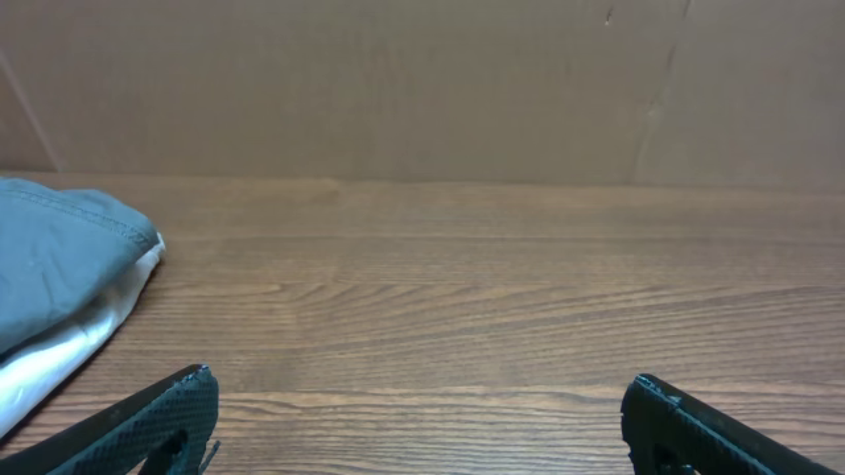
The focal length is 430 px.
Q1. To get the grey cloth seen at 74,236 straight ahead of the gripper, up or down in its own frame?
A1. Down.

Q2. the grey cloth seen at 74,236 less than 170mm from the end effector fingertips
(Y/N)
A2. N.

